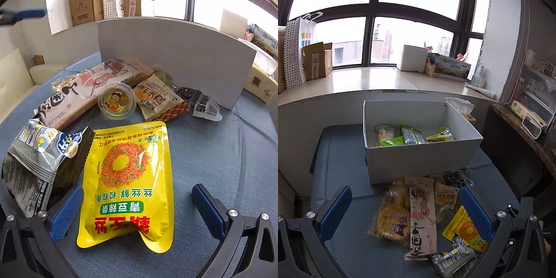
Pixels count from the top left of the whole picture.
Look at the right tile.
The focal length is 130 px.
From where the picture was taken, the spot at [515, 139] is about 103.4 cm away.
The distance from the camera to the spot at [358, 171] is 30.6 cm.
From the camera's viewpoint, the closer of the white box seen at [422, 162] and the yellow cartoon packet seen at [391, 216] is the yellow cartoon packet.
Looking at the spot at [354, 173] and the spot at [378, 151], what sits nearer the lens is the spot at [378, 151].
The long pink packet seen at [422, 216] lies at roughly 22.0 cm from the camera.
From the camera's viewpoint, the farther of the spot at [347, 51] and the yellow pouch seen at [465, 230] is the spot at [347, 51].
